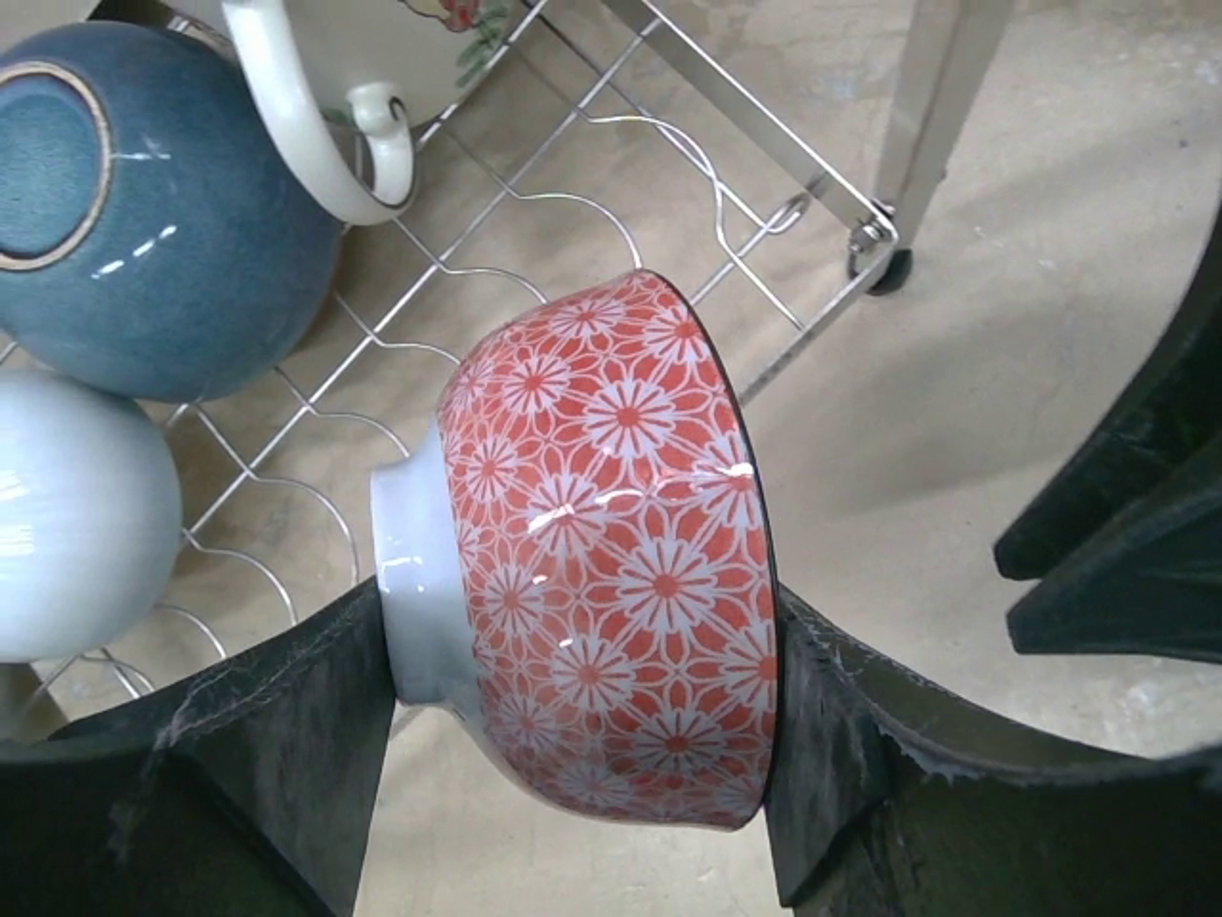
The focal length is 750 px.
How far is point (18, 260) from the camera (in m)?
0.235
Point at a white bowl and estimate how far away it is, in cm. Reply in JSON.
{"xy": [90, 501], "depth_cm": 26.9}
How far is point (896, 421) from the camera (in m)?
0.284
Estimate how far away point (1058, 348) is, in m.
0.271
